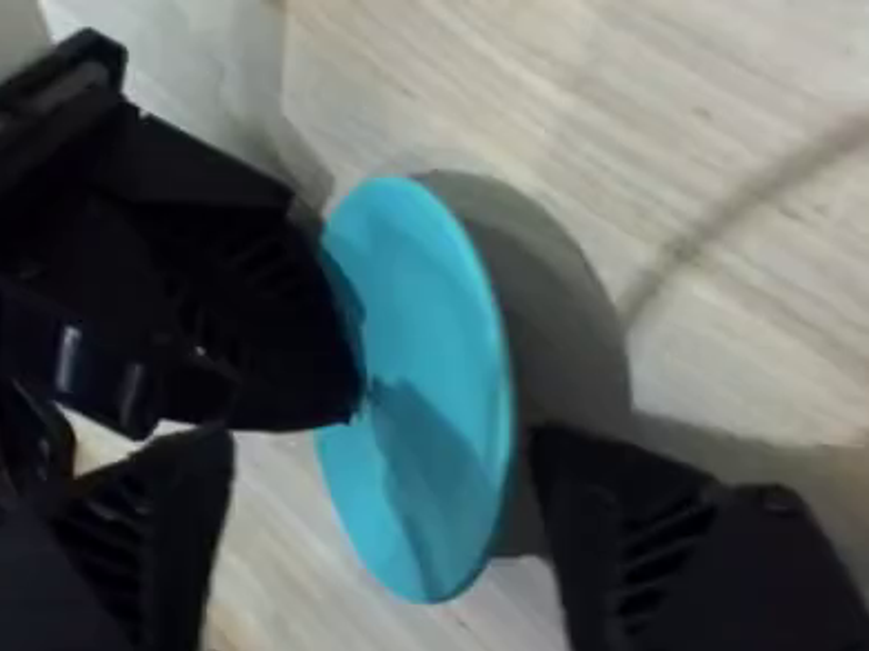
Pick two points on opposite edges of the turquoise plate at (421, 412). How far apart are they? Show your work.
Physical span ≈ 11.2 cm
Edges: (414, 181), (414, 603)
Apparent span = 603 - 181 = 422 px
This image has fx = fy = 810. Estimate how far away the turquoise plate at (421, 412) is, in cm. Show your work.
Depth = focal length * physical span / apparent span = 810 * 11.2 / 422 = 21.5 cm
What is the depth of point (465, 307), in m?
0.19
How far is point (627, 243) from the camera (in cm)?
19.2
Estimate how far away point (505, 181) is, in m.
0.21
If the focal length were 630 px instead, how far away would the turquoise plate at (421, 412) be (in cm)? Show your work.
Depth = focal length * physical span / apparent span = 630 * 11.2 / 422 = 16.7 cm
